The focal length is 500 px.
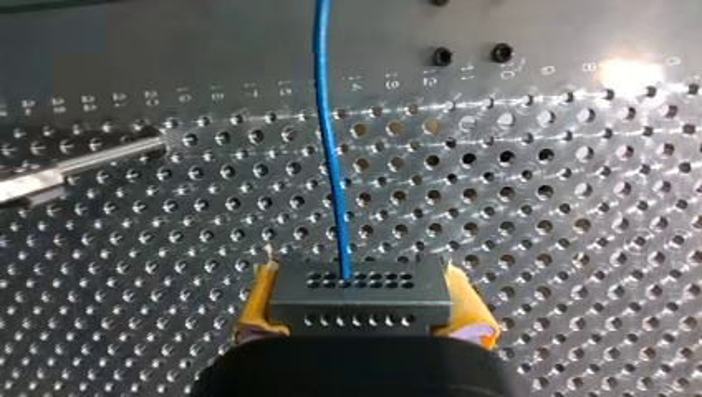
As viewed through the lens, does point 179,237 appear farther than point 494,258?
Yes

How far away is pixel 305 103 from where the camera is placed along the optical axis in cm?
27.9

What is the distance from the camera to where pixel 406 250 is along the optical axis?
11.64 inches

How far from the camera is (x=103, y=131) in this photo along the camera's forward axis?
300 millimetres

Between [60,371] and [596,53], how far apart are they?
0.40 meters

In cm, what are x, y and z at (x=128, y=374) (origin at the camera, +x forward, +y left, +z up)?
(34.8, 15.6, -11.3)

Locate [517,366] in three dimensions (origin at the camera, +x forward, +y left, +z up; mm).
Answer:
(306, -100, -94)

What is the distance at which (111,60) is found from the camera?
287 millimetres

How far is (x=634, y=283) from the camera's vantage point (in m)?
0.28

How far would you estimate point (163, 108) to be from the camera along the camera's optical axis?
291 millimetres

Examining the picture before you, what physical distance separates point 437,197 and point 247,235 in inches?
4.64

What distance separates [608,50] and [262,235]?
0.21 m

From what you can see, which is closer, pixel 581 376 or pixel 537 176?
pixel 537 176

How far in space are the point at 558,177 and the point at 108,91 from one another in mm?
261

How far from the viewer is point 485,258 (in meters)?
0.29

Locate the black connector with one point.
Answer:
(361,305)

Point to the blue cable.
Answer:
[328,149]

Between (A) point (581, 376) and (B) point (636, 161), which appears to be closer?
(B) point (636, 161)

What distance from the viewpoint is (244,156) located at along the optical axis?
294mm
